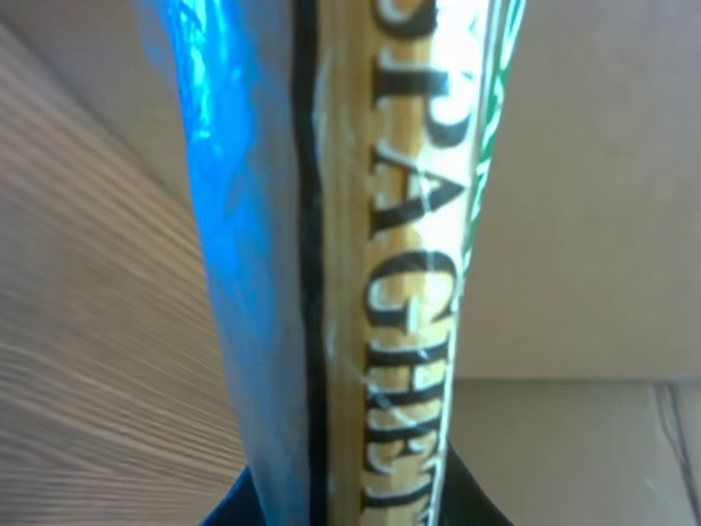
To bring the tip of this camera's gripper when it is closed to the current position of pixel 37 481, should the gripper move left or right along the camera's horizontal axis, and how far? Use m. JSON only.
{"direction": "left", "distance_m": 0.139}

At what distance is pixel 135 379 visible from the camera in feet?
0.883

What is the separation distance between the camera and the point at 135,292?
27.5cm

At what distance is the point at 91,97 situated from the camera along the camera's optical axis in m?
0.256

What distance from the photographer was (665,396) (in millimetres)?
693

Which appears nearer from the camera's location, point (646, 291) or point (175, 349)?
point (175, 349)

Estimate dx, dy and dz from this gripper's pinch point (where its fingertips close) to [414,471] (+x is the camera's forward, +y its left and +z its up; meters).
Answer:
(-0.040, -0.007, 0.010)

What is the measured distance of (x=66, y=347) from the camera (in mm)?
229

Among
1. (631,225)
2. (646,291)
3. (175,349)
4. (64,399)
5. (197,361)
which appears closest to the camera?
(64,399)

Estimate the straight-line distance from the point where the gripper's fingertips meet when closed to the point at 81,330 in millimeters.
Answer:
197

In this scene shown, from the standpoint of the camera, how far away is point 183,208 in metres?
0.327

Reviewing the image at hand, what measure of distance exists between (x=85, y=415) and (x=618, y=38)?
1.037ft

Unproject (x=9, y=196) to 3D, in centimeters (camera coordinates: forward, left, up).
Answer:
(20.8, 15.0, 2.9)

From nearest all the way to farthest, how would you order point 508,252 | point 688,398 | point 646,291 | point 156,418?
point 156,418, point 508,252, point 646,291, point 688,398

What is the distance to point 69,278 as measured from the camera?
0.234 m

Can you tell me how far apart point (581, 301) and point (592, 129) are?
10.07 inches

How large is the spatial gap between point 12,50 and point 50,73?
0.020m

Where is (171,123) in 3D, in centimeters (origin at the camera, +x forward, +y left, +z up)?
(27.6, 10.4, 8.1)

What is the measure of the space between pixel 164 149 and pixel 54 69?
0.238 feet

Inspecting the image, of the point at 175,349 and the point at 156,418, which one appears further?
the point at 175,349

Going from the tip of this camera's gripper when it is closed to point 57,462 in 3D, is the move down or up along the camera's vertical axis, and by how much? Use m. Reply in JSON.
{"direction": "down", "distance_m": 0.058}

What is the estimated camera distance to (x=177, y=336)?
1.015ft

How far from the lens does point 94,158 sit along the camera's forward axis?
256 mm

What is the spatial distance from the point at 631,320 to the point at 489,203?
0.955 ft

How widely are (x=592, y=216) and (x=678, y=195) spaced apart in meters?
0.054

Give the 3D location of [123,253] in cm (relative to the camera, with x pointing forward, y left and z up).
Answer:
(26.9, 12.9, 0.5)

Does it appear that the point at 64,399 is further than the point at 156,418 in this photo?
No
